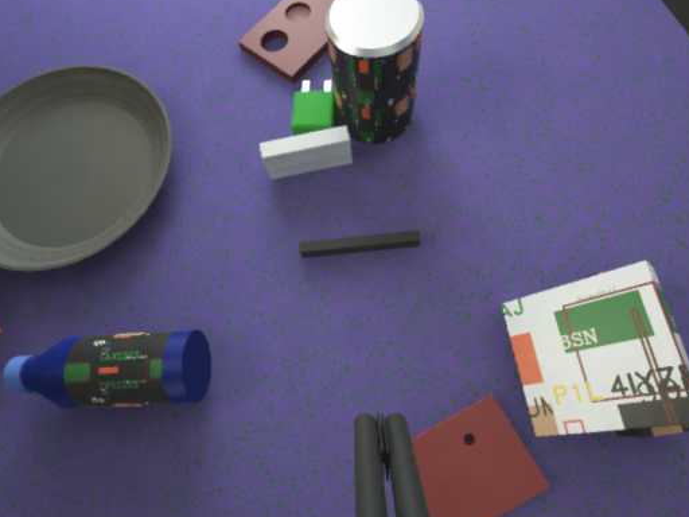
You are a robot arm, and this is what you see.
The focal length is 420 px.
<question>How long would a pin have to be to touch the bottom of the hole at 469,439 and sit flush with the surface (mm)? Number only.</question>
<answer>9</answer>
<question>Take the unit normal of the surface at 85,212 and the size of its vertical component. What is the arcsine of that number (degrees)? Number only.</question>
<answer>90</answer>
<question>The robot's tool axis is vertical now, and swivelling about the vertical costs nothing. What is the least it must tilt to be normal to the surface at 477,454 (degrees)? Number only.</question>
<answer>0</answer>
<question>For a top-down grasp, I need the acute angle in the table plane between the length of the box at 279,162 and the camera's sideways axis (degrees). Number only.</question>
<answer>10</answer>
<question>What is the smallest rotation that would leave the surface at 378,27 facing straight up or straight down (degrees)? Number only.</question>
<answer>0</answer>
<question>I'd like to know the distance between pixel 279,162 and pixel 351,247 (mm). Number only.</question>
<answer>104</answer>
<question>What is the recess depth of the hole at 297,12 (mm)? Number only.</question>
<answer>5</answer>
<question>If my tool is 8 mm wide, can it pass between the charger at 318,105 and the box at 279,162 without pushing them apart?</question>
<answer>yes</answer>
